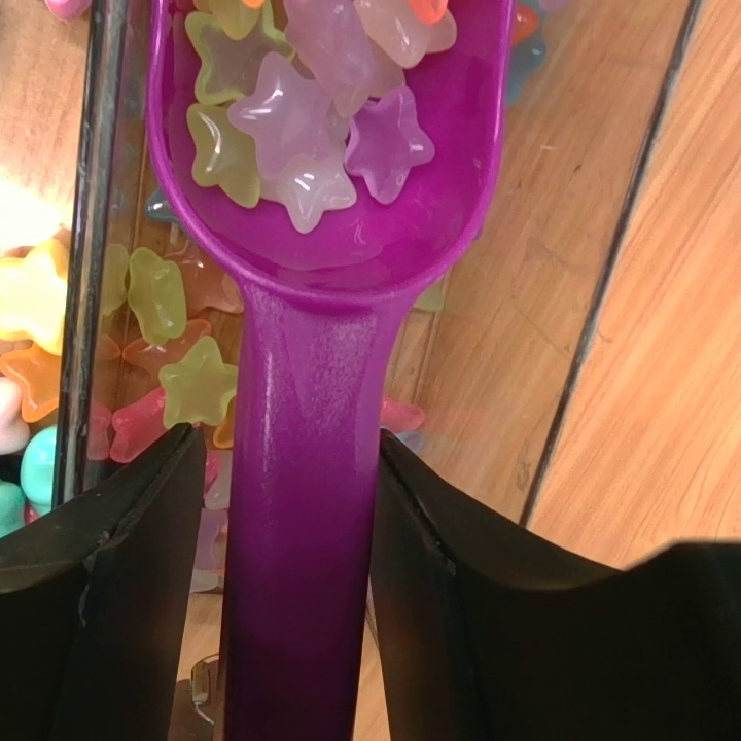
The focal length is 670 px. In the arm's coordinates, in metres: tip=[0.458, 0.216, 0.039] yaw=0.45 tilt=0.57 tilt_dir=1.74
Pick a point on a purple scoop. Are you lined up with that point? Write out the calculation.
Purple scoop: at (330, 281)
Going straight down, the gripper lands at: (276, 444)
Offset right in the picture ≈ 0.002 m
Offset up in the picture ≈ 0.046 m
Picture right, in the arm's axes = (cos(yaw), sin(yaw)) = (cos(0.45), sin(0.45)) = (0.900, 0.435)
Picture up, in the arm's axes = (-sin(yaw), cos(yaw)) = (-0.435, 0.900)
Move = offset right × picture right + offset up × picture up = 0.002 × (0.900, 0.435) + 0.046 × (-0.435, 0.900) = (-0.018, 0.042) m
Goal = tip + move = (0.458, 0.216) + (-0.018, 0.042) = (0.440, 0.258) m
Distance to move = √((-0.018)² + 0.042²) = 0.046 m
Lined up (within 0.02 m)? 0.046 ≥ 0.02, so no
